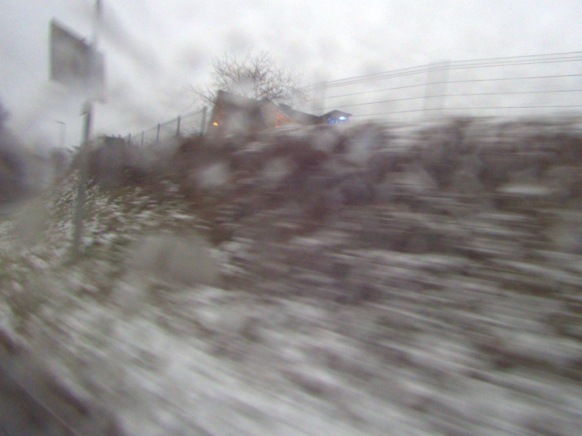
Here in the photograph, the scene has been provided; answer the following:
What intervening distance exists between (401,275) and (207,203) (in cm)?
372

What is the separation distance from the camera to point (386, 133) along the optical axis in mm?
5303

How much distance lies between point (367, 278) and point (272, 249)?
134 centimetres

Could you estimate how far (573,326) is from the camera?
103 inches

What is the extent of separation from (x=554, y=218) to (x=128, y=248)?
5.81 meters

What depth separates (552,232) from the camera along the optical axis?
10.6ft

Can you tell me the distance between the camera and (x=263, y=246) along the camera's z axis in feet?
15.6

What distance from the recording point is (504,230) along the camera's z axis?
11.3ft

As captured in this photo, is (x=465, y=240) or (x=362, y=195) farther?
(x=362, y=195)

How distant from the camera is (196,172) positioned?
25.4 ft

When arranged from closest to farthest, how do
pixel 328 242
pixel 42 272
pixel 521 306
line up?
1. pixel 521 306
2. pixel 328 242
3. pixel 42 272

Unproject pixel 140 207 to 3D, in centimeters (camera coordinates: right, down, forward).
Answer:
(-289, -20, 805)

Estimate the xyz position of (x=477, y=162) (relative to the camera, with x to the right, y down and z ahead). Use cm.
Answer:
(201, -57, 419)

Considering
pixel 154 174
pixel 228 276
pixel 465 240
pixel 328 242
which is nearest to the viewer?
pixel 465 240

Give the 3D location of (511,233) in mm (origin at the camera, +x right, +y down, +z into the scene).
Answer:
(1916, 132, 3354)

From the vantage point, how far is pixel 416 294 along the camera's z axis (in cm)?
330

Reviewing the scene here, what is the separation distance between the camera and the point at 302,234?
15.0 ft

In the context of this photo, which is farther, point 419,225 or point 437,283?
point 419,225

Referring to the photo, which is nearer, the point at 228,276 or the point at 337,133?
the point at 228,276

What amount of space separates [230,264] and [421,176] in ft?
7.91

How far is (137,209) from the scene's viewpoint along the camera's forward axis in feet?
26.5

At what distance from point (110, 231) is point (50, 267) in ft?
5.53

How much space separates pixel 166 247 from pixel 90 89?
3035 millimetres
